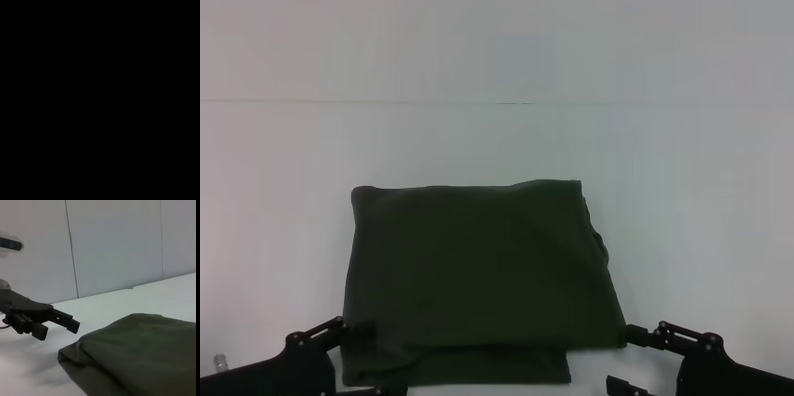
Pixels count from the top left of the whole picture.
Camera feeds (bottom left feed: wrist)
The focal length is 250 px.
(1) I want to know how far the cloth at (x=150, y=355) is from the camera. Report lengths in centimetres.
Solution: Approx. 39.7 centimeters.
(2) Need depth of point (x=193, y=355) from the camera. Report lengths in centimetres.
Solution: Approx. 38.0 centimeters.
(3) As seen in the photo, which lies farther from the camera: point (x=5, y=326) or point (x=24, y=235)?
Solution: Point (x=24, y=235).
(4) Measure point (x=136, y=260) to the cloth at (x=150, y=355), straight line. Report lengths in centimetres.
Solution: Approx. 61.9 centimeters.
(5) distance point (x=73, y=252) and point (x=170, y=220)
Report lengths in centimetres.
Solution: Approx. 42.9 centimeters.
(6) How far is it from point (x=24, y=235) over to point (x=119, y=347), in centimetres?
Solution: Approx. 51.2 centimeters.
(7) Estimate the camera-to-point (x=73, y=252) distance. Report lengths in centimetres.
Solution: Approx. 84.5 centimeters.
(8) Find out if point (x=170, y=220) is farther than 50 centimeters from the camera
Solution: Yes.
